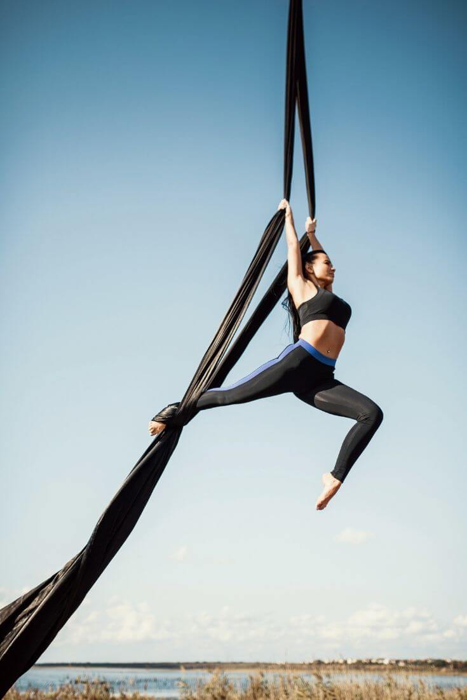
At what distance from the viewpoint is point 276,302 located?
4.57 metres

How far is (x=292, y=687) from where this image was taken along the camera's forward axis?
9.70m

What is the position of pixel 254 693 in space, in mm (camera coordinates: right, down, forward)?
(333, 5447, 10070)

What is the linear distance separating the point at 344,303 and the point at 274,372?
27.2 inches

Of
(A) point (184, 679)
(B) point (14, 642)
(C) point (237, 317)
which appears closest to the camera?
(B) point (14, 642)

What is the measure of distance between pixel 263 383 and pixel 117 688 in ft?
28.8

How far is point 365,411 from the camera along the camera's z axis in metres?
3.82

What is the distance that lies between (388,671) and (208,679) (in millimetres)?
2887

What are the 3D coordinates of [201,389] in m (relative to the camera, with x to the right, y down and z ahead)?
(-0.21, 0.26, 4.20)

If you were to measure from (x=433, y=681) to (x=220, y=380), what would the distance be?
331 inches

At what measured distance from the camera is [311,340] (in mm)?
3992

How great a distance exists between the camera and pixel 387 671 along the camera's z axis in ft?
33.6

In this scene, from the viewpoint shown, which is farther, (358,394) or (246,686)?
(246,686)

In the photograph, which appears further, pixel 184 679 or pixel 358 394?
pixel 184 679

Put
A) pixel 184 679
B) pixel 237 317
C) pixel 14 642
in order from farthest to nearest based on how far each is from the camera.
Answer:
pixel 184 679 > pixel 237 317 > pixel 14 642

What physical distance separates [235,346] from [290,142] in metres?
1.46

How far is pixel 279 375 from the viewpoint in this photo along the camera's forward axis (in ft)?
13.0

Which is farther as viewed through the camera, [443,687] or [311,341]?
[443,687]

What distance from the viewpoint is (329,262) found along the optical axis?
14.7 feet

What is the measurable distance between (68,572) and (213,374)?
151 cm

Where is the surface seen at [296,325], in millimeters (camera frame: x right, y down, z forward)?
(445, -173, 4488)

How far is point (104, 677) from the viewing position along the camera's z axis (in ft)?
37.6

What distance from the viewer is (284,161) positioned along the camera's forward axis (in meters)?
4.45
